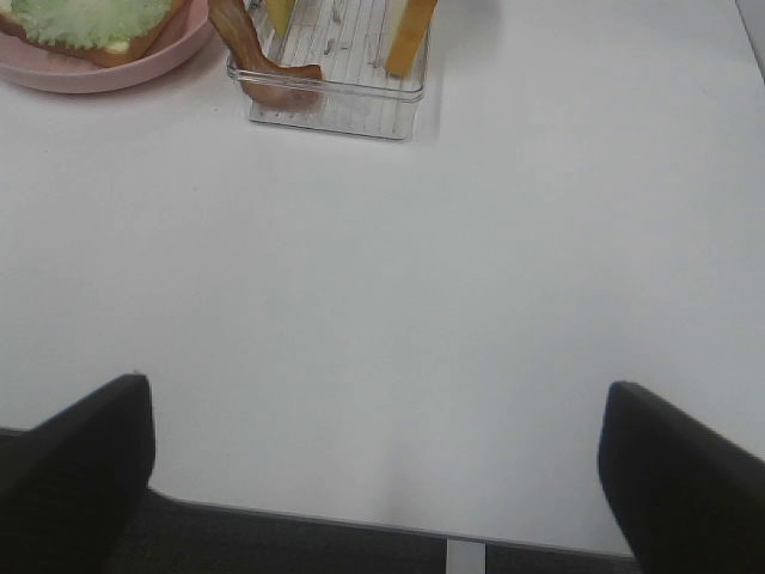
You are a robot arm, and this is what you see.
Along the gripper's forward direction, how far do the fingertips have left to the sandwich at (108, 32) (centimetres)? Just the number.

36.2

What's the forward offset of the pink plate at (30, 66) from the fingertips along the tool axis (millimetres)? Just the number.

362

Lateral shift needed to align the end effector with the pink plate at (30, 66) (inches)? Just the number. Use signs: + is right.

-9.7

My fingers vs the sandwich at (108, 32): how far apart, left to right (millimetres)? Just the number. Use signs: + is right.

-187

